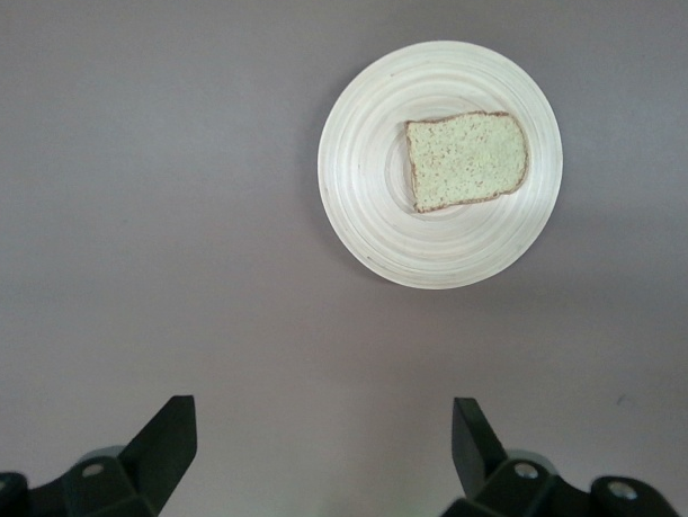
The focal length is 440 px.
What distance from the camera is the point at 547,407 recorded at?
0.63 m

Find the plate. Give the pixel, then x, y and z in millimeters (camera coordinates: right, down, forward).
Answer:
[371,208], at (35, -64, 569)

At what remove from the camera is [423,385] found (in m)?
0.63

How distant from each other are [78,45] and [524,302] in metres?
0.68

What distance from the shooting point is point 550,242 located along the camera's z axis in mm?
589

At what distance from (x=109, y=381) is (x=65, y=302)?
132 mm

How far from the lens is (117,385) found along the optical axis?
65.3cm

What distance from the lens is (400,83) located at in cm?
53.2

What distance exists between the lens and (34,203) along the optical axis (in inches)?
23.83

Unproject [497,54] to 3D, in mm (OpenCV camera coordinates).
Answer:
(180, -240, 507)

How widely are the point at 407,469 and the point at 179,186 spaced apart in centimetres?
53.0

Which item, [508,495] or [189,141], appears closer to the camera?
[508,495]

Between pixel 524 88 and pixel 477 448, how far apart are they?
1.661 ft

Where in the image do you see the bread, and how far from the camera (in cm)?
[465, 161], 53.9 cm

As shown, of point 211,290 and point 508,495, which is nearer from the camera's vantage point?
point 508,495

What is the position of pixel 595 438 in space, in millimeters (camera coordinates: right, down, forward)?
(374, 269, 639)

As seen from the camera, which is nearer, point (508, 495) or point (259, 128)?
point (508, 495)

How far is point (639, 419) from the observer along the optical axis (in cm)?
63.0

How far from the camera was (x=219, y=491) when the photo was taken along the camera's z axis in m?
0.68
